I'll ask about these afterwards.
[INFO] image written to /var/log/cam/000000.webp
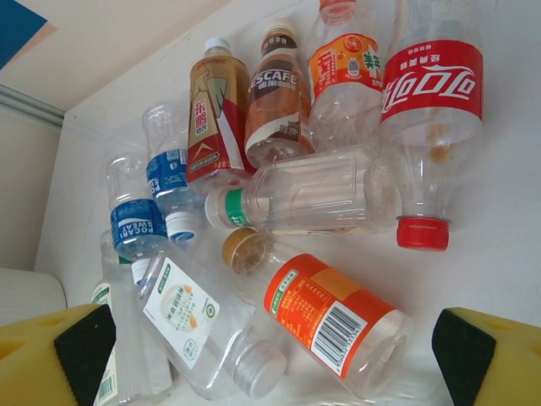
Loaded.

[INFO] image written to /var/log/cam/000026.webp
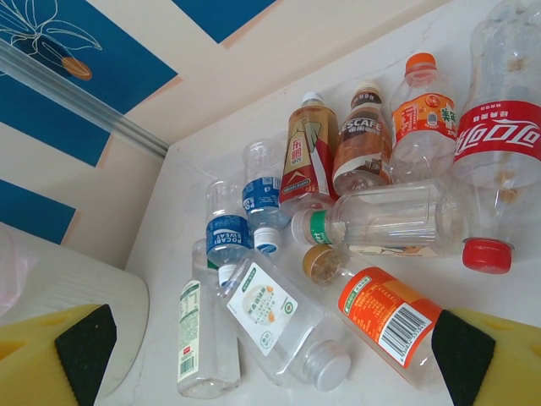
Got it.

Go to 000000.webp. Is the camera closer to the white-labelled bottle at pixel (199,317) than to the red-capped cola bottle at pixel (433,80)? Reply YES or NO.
NO
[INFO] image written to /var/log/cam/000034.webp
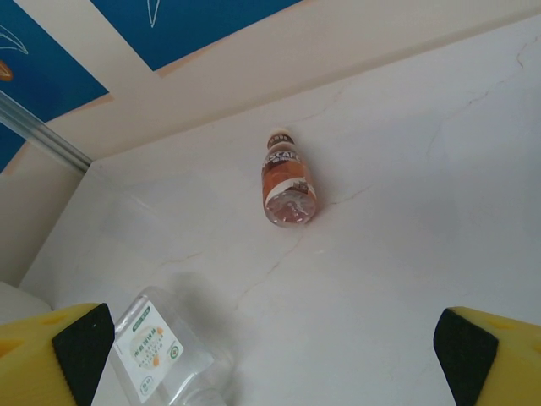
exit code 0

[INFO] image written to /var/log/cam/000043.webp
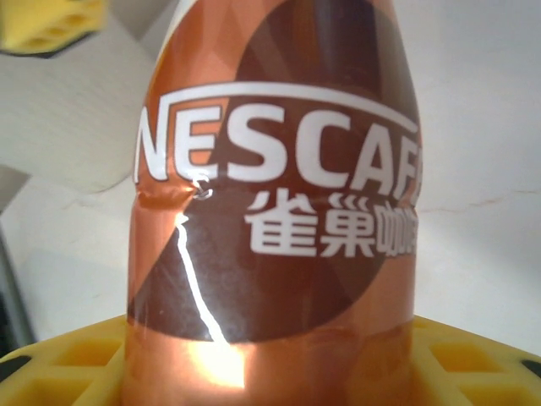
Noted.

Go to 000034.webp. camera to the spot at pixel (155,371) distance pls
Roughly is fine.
31 centimetres
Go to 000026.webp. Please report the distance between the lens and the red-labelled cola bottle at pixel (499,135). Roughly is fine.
24 centimetres
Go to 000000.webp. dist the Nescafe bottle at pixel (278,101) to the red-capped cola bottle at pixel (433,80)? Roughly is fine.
12 centimetres
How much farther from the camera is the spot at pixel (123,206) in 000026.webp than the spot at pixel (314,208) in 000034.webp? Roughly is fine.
45 centimetres
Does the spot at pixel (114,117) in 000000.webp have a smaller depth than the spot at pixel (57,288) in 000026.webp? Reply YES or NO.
NO
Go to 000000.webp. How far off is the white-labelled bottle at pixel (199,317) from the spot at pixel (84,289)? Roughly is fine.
31 centimetres
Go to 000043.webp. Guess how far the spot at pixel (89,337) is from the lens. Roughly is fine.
7 centimetres
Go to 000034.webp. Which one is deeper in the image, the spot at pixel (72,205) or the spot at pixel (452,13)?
the spot at pixel (72,205)
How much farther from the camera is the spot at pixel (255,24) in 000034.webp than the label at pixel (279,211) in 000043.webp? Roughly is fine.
41 centimetres
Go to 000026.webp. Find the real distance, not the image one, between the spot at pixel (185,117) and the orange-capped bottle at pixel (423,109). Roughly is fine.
58 centimetres
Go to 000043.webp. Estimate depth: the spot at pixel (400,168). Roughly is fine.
7 centimetres
